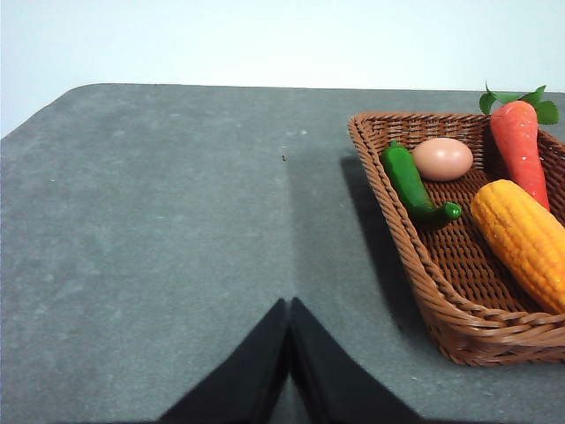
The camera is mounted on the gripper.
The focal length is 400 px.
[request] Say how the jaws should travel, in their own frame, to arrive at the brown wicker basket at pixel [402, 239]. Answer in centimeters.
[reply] 6.9 cm to the right, 3.2 cm down and 12.3 cm forward.
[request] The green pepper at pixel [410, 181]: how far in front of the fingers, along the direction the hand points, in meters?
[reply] 0.243 m.
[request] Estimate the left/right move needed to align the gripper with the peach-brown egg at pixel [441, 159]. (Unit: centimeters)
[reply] 14.9 cm to the right.
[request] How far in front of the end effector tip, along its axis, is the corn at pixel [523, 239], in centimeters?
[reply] 14.5 cm.
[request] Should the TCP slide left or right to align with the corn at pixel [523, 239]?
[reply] Right.
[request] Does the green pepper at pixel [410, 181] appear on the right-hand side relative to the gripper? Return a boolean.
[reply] True
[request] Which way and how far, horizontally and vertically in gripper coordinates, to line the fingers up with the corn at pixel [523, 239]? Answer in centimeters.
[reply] 15.8 cm to the right and 4.2 cm down.
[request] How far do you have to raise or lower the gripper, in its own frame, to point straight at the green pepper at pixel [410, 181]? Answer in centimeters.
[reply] 2.9 cm down.
